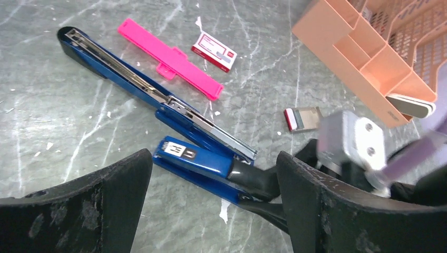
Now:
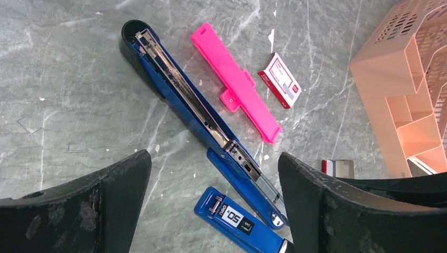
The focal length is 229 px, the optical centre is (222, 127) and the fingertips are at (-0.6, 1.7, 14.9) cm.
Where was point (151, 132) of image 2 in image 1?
[101, 103]
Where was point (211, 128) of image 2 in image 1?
[148, 90]
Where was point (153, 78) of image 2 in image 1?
[90, 63]
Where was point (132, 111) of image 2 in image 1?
[83, 90]
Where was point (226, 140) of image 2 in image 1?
[165, 98]
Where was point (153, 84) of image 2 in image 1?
[94, 68]
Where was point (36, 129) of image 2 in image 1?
[10, 109]
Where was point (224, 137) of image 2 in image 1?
[162, 95]
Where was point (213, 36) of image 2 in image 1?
[136, 26]
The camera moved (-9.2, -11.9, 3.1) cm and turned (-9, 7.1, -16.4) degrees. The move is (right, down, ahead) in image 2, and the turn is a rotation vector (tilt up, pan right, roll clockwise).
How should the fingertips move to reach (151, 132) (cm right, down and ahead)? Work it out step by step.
In image 1: (101, 103)
Lens distortion: small
Corrected for the turn = (101, 103) rotated by (9, -7.1, 16.4) degrees = (75, 21)
Disparity in y = 21 - 132 = -111 px
Pixels from centre = 21 - 127 = -106 px
Depth = (focal length × move down - pixels from centre × move ahead) / disparity = (229 × (-11.9) - (-106) × 3.1) / (-111) = (-2725.1 - (-328.6)) / (-111) = -2396.5 / (-111) = 21.6 cm
Right of the camera = (x - centre x) × depth / focal length = (151 - 222) × 21.6 / 229 = -6.7 cm
Down from the camera = (y - centre y) × depth / focal length = (132 - 127) × 21.6 / 229 = 0.5 cm
Offset = (right, down, depth) - fingertips = (-6.7, 0.5, 21.6) - (-0.6, 1.7, 14.9) = (-6.1, -1.2, 6.7) cm
Between the fingers? no
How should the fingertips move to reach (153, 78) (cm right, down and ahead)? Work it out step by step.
In image 1: (90, 63)
Lens distortion: small
Corrected for the turn = (90, 63) rotated by (9, -7.1, 16.4) degrees = (71, -31)
Disparity in y = -31 - 78 = -109 px
Pixels from centre = -31 - 127 = -158 px
Depth = (focal length × move down - pixels from centre × move ahead) / disparity = (229 × (-11.9) - (-158) × 3.1) / (-109) = (-2725.1 - (-489.8)) / (-109) = -2235.3 / (-109) = 20.5 cm
Right of the camera = (x - centre x) × depth / focal length = (153 - 222) × 20.5 / 229 = -6.2 cm
Down from the camera = (y - centre y) × depth / focal length = (78 - 127) × 20.5 / 229 = -4.4 cm
Offset = (right, down, depth) - fingertips = (-6.2, -4.4, 20.5) - (-0.6, 1.7, 14.9) = (-5.6, -6.1, 5.6) cm
Between the fingers? no
